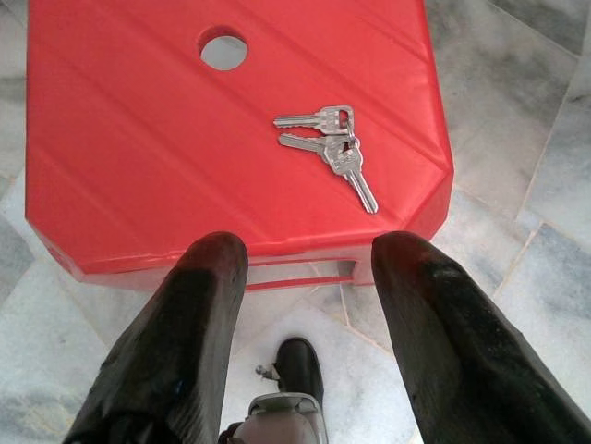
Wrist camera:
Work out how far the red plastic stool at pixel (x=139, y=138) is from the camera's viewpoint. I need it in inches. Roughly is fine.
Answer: 9
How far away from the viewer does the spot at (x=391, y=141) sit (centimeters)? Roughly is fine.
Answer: 22
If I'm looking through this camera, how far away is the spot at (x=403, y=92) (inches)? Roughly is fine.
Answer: 9
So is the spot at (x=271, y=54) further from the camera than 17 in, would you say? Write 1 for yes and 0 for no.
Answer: 0
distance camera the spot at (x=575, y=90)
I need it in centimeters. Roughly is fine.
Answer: 70
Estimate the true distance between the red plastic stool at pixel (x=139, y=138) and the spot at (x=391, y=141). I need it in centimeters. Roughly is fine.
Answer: 16
